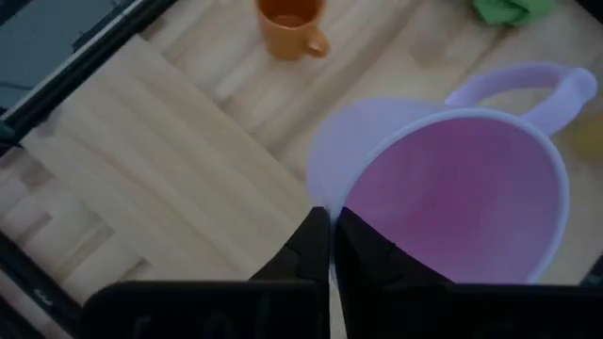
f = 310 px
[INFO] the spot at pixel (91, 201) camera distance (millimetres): 360
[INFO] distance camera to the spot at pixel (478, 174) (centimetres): 14.0
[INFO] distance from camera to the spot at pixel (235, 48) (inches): 16.8
